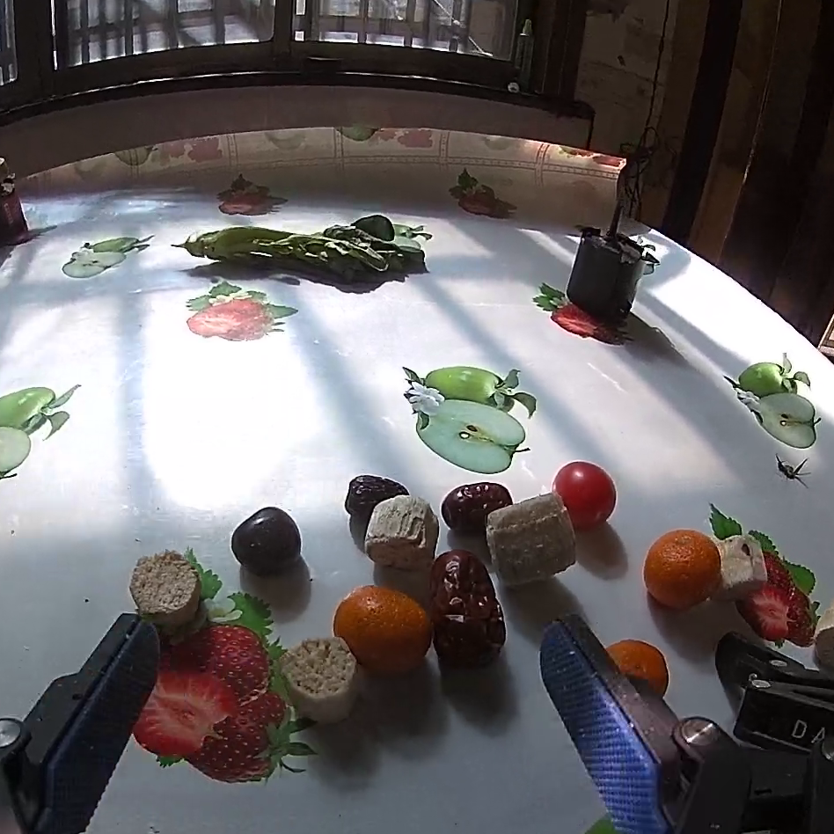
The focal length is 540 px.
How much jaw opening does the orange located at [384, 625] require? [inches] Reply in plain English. Edge to edge, the orange located at [384, 625] spans 1.1in.
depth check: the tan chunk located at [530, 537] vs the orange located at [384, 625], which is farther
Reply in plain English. In terms of distance to the camera, between the tan chunk located at [530, 537] and the orange located at [384, 625] the larger belongs to the tan chunk.
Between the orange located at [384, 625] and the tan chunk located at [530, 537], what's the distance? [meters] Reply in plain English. Measured point to point, the orange located at [384, 625] and the tan chunk located at [530, 537] are 0.067m apart.
